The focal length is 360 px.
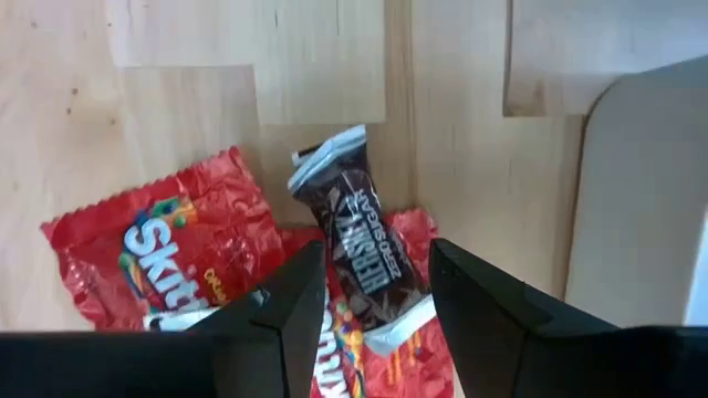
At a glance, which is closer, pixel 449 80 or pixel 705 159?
pixel 705 159

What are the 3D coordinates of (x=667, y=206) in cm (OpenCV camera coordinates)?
(9.1, 0.3, 10.3)

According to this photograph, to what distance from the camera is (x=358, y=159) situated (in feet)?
0.374

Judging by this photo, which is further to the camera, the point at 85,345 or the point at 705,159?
the point at 705,159

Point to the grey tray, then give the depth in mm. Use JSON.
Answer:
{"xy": [642, 188], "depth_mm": 111}

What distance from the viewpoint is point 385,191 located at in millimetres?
131

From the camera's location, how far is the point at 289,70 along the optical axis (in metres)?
0.119

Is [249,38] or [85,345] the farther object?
[249,38]

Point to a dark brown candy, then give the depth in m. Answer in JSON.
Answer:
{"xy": [360, 226], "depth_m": 0.115}

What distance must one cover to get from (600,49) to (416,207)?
0.089m

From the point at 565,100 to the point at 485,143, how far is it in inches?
1.37

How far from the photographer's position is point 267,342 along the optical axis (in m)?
0.050

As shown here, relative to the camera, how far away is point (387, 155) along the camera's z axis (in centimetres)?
12.9

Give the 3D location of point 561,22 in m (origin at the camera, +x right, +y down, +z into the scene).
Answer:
(0.075, -0.062, 0.127)

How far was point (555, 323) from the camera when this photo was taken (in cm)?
6.1

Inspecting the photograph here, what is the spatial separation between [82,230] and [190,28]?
7.5 cm

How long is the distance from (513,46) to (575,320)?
0.101 metres

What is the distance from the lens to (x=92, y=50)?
0.111 metres

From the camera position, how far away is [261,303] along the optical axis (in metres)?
0.065
